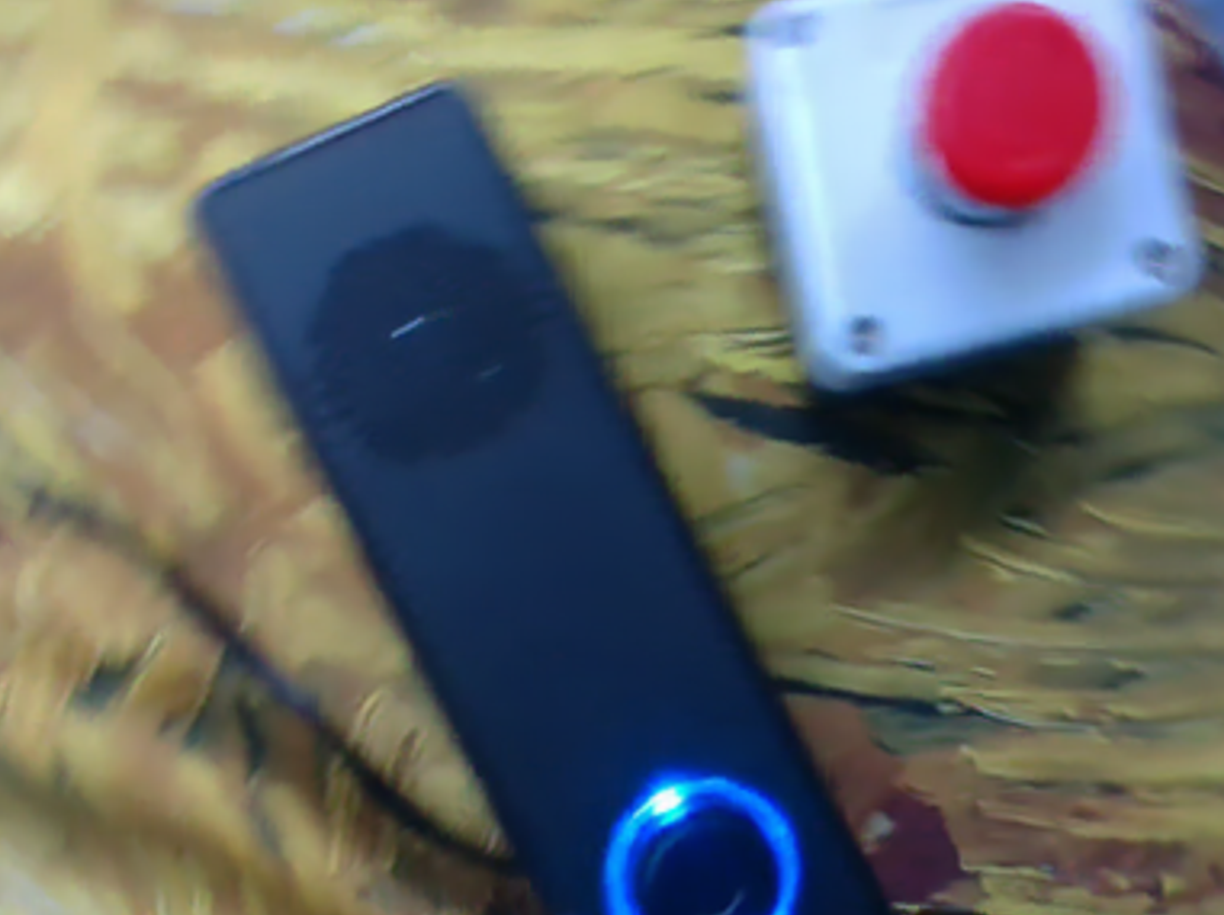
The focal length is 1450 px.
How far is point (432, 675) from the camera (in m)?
0.271
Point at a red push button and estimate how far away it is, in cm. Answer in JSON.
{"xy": [1016, 85], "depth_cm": 23.9}
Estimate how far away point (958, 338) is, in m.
0.268
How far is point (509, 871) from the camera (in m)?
0.321
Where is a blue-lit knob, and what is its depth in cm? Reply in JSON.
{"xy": [701, 852], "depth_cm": 27.0}
